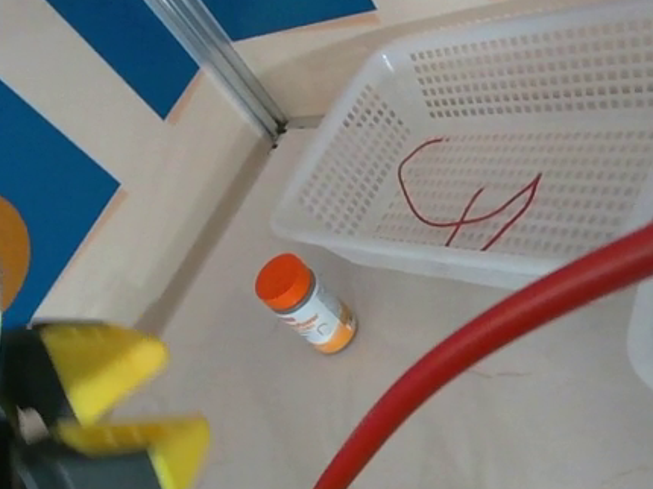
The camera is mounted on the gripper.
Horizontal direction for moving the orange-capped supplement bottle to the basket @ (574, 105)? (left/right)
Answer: Right
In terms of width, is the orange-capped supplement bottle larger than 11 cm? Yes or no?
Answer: No
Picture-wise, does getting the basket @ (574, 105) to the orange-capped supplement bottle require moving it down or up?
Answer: Down
